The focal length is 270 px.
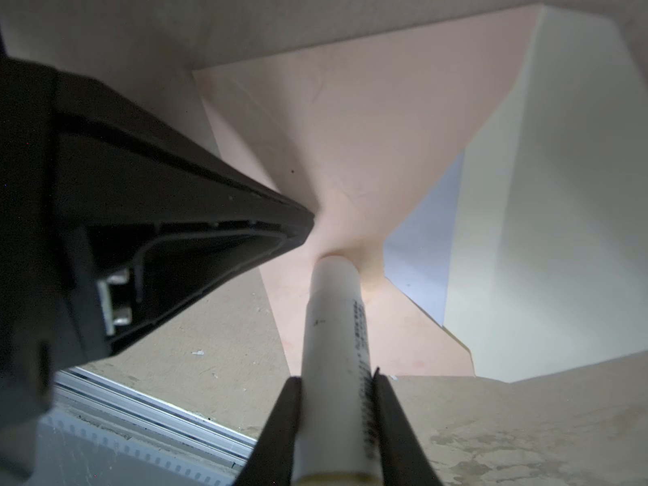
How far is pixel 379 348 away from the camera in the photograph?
156mm

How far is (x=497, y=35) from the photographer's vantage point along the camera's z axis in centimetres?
8.0

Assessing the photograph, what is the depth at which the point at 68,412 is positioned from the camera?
268mm

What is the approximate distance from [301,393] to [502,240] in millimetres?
96

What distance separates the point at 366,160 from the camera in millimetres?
105

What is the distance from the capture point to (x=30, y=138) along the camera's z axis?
5.5cm

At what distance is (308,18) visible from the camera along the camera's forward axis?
86mm

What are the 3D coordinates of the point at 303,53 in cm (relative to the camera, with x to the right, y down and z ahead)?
(-0.7, -5.9, 9.1)

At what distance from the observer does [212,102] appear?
10.5 cm

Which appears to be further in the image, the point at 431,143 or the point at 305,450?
the point at 431,143

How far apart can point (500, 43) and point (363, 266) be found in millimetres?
90

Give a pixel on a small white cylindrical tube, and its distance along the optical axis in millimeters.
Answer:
(332,303), 104 millimeters

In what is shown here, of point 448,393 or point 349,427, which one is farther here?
point 448,393

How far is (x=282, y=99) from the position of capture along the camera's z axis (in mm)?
100

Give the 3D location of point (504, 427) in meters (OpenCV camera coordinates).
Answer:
(0.120, 0.115, 0.178)

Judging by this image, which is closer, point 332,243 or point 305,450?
point 305,450

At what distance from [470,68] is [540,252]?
7.6 cm

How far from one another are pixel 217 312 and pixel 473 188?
14.7 centimetres
